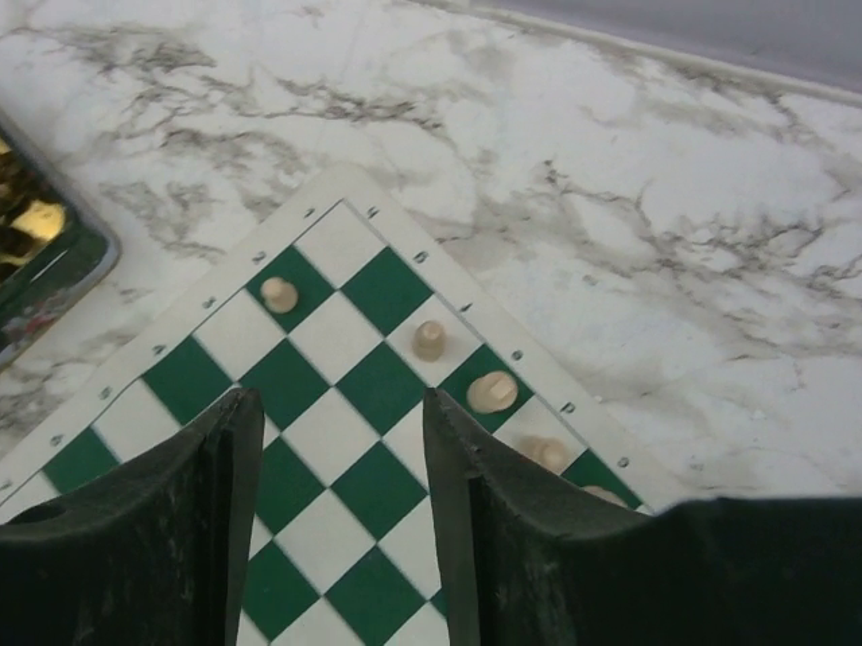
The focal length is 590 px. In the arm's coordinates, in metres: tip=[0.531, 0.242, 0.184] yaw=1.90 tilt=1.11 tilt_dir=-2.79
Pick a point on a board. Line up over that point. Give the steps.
Board: at (344, 584)
Spot straight below the gripper: (372, 433)
Gap right in the picture ≈ -0.015 m
Gap up in the picture ≈ -0.074 m
Picture right, in the arm's axes = (cos(yaw), sin(yaw)) = (cos(1.90), sin(1.90)) = (-0.323, 0.946)
Picture up, in the arm's axes = (-sin(yaw), cos(yaw)) = (-0.946, -0.323)
Move = gap right × picture right + gap up × picture up = -0.015 × (-0.323, 0.946) + (-0.074) × (-0.946, -0.323) = (0.075, 0.010) m
New position = tip + move = (0.531, 0.242) + (0.075, 0.010) = (0.606, 0.252) m
Distance to move = √(0.075² + 0.010²) = 0.076 m
Lined up before the move (within 0.02 m)? 0.076 ≥ 0.02, so no
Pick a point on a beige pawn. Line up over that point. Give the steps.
Beige pawn: at (280, 295)
Spot straight below the gripper: (372, 433)
Gap right in the picture ≈ -0.045 m
Gap up in the picture ≈ 0.070 m
Picture right, in the arm's axes = (cos(yaw), sin(yaw)) = (cos(1.90), sin(1.90)) = (-0.323, 0.946)
Picture up, in the arm's axes = (-sin(yaw), cos(yaw)) = (-0.946, -0.323)
Move = gap right × picture right + gap up × picture up = -0.045 × (-0.323, 0.946) + 0.070 × (-0.946, -0.323) = (-0.052, -0.065) m
New position = tip + move = (0.531, 0.242) + (-0.052, -0.065) = (0.479, 0.177) m
Distance to move = √((-0.052)² + (-0.065)²) = 0.083 m
Lined up before the move (within 0.02 m)? 0.083 ≥ 0.02, so no
